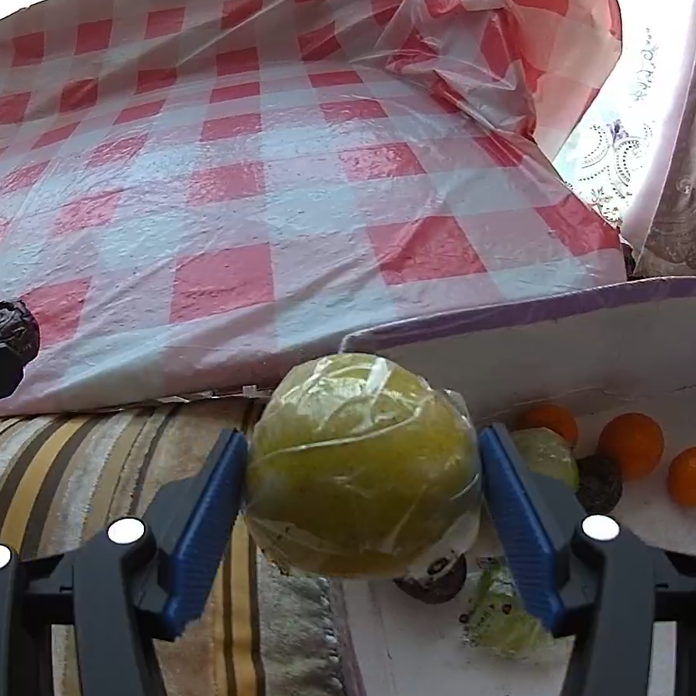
1. From the camera's view, which side of the orange fruit at (632,439) should I push, left or right, to slide it away from the big yellow-green plastic-wrapped round fruit at (365,460)?
Left
2. Would cropping away the left half of the photo leave the orange fruit at (632,439) in it?
Yes
